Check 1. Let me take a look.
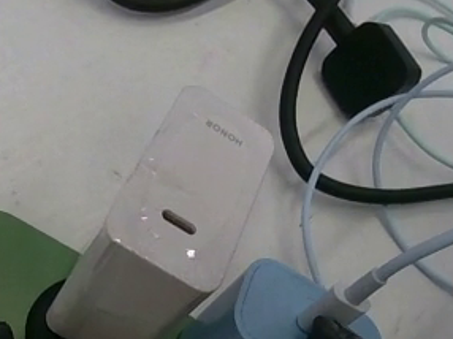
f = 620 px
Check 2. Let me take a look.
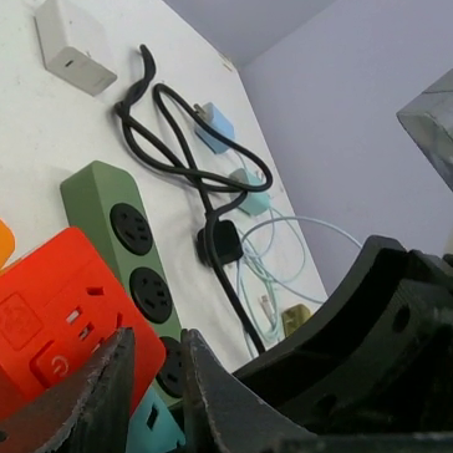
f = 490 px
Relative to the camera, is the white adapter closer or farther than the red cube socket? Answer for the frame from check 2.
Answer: farther
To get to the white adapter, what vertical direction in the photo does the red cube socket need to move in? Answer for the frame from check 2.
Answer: up
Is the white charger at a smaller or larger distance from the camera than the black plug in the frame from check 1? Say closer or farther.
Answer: closer
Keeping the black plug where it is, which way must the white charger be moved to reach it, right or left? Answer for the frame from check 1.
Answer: right
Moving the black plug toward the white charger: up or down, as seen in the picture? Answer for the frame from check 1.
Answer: down
